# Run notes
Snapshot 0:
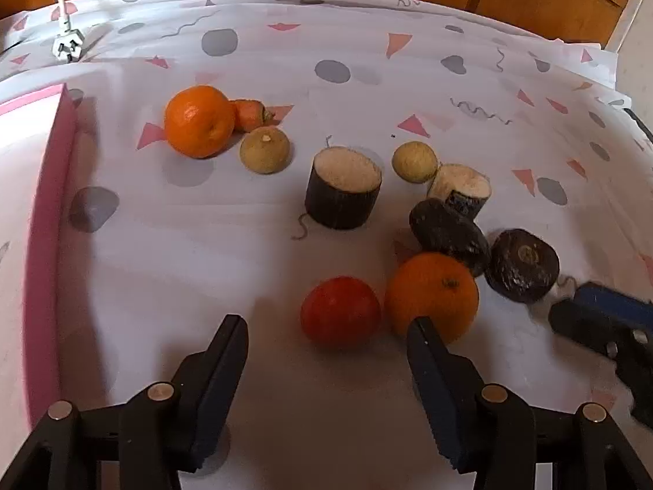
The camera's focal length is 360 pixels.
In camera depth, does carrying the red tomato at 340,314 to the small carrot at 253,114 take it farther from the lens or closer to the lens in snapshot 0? Farther.
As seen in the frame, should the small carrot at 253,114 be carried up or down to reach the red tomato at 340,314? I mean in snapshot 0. Down.
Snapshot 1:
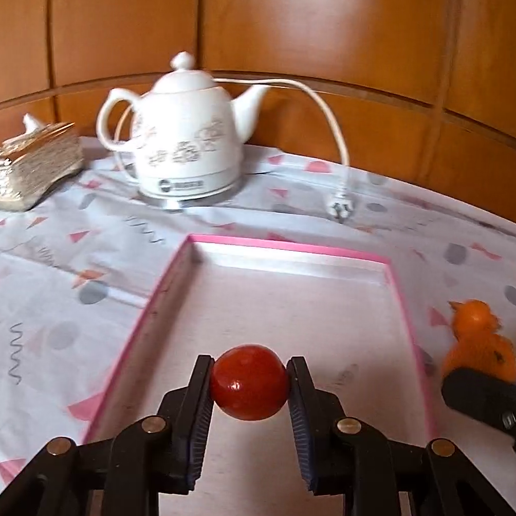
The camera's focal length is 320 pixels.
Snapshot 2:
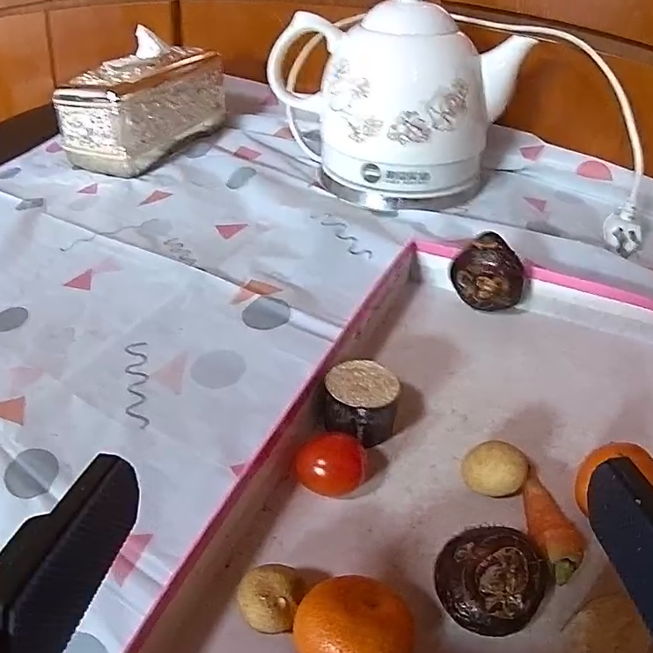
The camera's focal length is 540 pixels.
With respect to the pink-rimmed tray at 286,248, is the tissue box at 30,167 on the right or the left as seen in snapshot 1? Left.
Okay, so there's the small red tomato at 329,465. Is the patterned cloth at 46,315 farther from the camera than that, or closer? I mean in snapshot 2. Farther.
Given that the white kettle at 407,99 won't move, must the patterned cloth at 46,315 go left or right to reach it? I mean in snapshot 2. Right.
